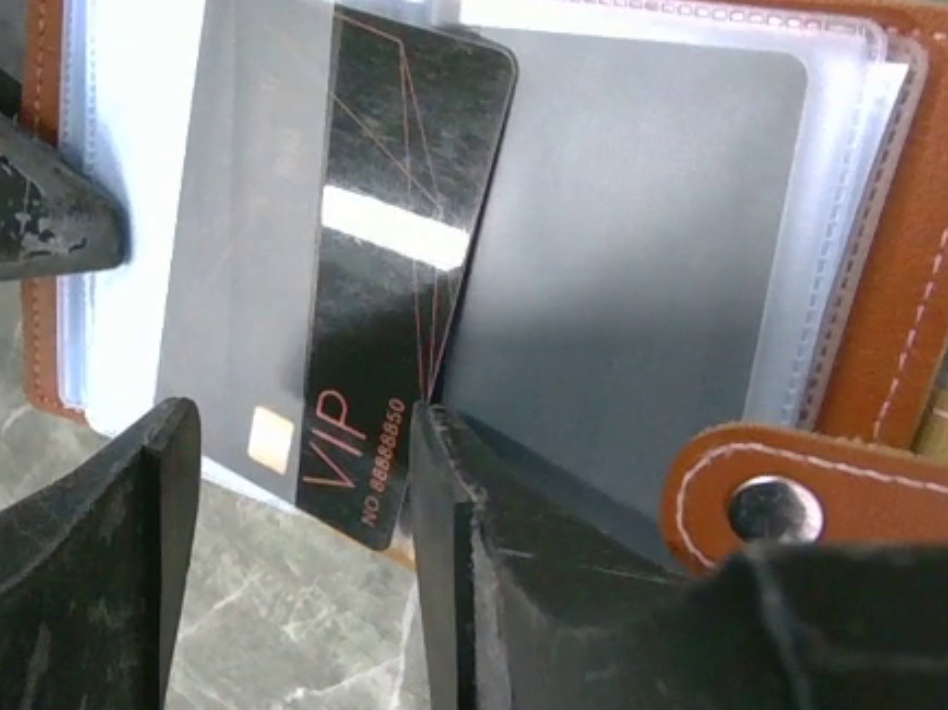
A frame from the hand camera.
If I draw an arrow from the grey card at (627, 232) to the gripper, does it point left or right?
1) left 2) right
=> 1)
With pixel x increasing to the right, is the image centre's x minus the leather cover at (925, 468)'s x-coordinate positive or negative?
1) negative 2) positive
=> 1)
